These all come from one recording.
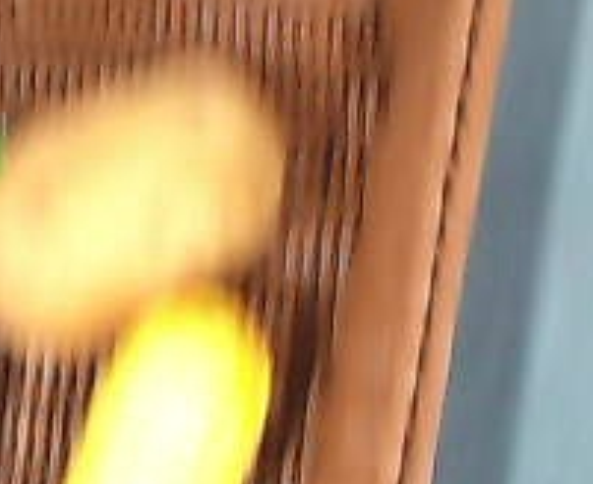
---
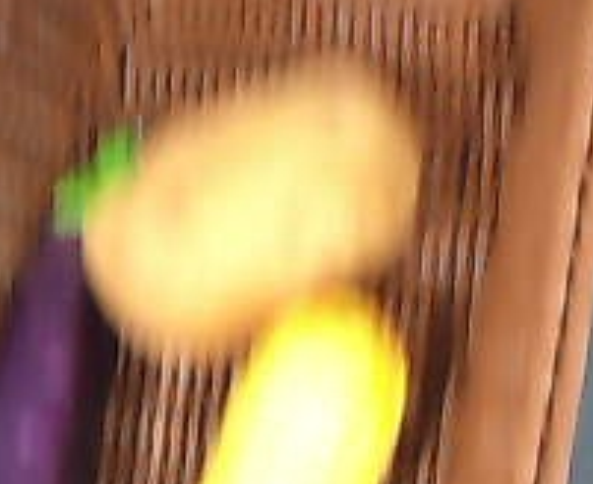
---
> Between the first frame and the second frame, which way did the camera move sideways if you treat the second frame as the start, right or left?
right
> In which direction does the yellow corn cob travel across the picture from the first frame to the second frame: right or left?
right
